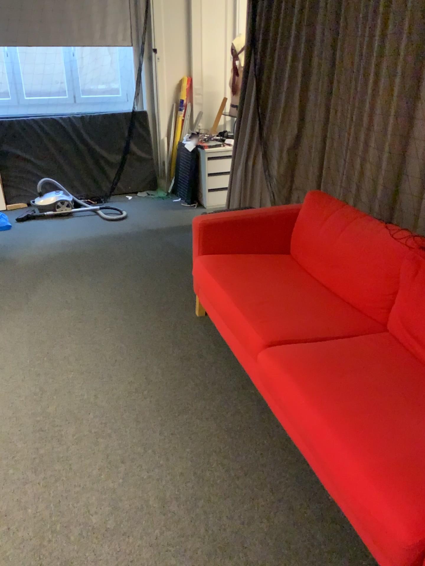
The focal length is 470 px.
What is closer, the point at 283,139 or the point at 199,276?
the point at 199,276

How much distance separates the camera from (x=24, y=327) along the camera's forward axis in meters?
2.78

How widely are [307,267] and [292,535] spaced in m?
1.38

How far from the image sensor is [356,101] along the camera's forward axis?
2789mm

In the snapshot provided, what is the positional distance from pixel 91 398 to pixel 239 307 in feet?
2.69

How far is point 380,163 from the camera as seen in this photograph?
2676mm

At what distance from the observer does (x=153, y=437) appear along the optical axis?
1975 millimetres

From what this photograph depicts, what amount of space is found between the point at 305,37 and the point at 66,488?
298 centimetres

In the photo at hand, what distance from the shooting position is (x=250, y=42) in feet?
12.2

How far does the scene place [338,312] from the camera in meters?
2.19

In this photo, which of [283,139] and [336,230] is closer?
[336,230]

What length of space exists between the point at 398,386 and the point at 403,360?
8.1 inches

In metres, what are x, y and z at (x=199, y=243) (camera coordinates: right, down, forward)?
(-0.07, -0.19, 2.63)

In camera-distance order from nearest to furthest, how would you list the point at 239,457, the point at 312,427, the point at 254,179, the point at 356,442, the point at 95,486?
the point at 356,442 < the point at 312,427 < the point at 95,486 < the point at 239,457 < the point at 254,179

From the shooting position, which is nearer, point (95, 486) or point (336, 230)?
point (95, 486)

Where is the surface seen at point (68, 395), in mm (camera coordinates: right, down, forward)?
(-676, 563, 2217)

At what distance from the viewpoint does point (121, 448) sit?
1915mm

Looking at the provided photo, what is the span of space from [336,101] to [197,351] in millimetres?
1798

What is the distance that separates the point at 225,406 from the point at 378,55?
2.03 m

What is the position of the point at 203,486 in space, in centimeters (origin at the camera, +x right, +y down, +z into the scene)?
(-3, 78, 175)

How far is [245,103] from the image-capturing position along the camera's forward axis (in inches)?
150

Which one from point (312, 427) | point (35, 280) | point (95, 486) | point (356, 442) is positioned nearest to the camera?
point (356, 442)

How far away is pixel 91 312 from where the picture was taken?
9.67ft
